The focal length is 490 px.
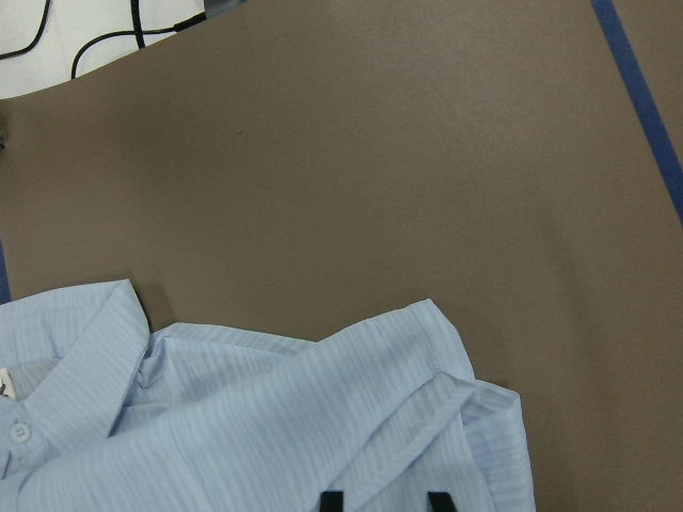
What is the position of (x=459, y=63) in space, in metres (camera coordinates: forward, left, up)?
(0.278, -0.066, 0.108)

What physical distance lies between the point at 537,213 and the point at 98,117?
278 mm

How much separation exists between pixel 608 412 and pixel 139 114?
1.050ft

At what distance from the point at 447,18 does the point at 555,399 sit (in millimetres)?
217

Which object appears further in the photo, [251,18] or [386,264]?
[251,18]

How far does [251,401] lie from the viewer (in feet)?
0.892

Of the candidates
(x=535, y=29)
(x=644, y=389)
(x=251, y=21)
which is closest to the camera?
(x=644, y=389)

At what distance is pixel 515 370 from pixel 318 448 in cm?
11.2

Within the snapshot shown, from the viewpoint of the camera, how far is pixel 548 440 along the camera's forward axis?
25.0 centimetres

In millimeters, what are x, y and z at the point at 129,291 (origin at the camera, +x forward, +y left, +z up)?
(295, 127, -22)

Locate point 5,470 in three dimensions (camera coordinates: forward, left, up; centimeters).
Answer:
(31.0, 21.3, -13.7)

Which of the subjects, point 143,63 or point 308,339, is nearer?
point 308,339

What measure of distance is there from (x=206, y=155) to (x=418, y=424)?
0.656 feet

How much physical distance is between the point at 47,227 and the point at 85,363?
3.70 inches

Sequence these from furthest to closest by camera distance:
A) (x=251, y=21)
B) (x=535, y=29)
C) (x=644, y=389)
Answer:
(x=251, y=21) → (x=535, y=29) → (x=644, y=389)

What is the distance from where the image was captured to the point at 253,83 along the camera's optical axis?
30.3 cm

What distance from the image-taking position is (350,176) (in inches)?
11.20

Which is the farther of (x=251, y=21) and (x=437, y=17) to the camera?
(x=251, y=21)

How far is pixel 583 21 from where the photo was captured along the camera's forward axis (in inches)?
10.50

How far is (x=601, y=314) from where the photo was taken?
0.251 metres

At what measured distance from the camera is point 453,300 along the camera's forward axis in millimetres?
266

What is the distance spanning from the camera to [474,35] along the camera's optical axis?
278 millimetres

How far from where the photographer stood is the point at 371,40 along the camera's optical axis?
29.0cm
